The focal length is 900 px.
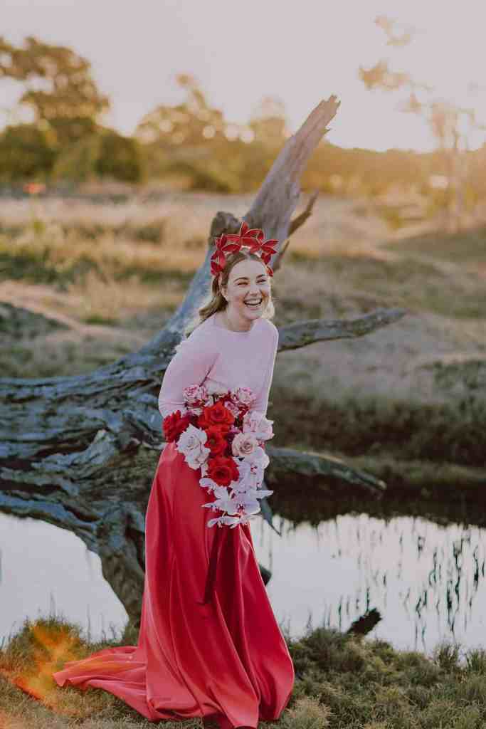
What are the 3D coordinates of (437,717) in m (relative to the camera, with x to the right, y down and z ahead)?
(0.95, 1.72, 4.41)

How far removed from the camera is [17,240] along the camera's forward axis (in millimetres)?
17312

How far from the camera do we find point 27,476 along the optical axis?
6.22 metres

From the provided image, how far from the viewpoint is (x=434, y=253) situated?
830 inches

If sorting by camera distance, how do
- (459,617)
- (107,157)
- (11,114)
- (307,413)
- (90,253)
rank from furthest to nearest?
1. (11,114)
2. (107,157)
3. (90,253)
4. (307,413)
5. (459,617)

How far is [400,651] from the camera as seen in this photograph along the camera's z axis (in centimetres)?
527

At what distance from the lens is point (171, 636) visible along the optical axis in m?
4.25

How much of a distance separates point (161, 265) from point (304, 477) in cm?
871

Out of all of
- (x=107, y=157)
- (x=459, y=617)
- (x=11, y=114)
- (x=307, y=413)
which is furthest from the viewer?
(x=11, y=114)

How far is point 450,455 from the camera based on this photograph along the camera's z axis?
31.3 ft

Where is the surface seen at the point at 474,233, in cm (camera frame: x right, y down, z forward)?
(582, -328, 2264)

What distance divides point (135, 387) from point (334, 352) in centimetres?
710

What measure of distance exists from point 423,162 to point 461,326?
1015 inches

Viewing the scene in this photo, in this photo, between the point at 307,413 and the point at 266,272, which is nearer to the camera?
the point at 266,272

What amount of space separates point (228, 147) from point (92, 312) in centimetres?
3342

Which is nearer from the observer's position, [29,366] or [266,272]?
[266,272]

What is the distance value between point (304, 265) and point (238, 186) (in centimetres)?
1889

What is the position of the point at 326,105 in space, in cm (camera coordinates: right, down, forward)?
(60, -185, 645)

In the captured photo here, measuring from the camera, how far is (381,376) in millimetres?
11727

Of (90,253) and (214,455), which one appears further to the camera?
(90,253)

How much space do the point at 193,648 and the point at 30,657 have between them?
1.15 m

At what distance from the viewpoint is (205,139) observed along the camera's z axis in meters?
59.7

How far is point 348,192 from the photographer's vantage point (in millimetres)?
35031
